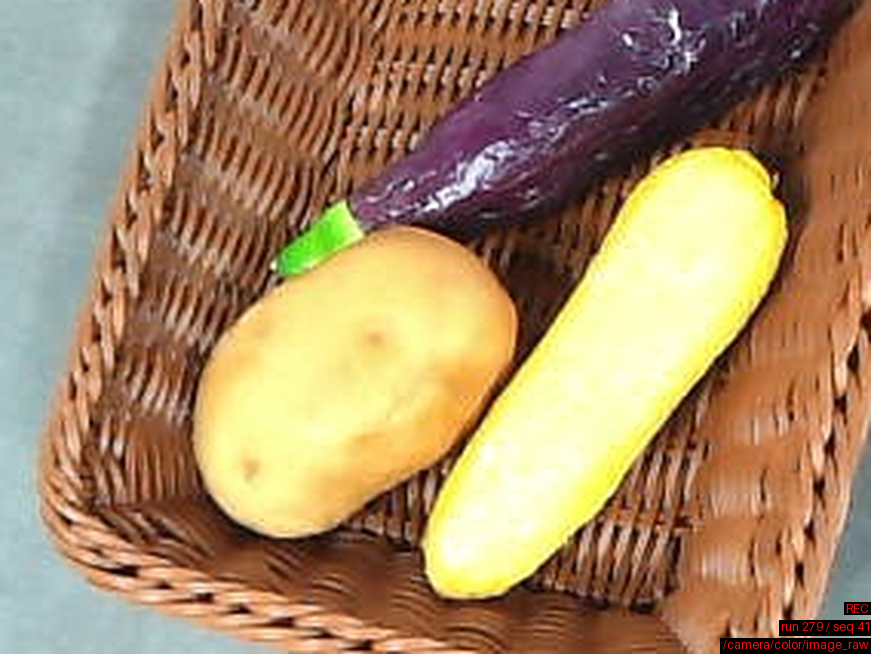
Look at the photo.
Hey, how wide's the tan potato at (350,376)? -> 2.4 inches
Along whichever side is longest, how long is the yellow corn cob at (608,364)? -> 5.2 inches
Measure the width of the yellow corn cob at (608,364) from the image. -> 1.5 inches
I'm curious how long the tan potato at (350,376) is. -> 3.6 inches
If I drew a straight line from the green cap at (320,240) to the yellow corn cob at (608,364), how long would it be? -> 3.5 inches
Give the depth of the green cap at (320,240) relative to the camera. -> 14.8 inches
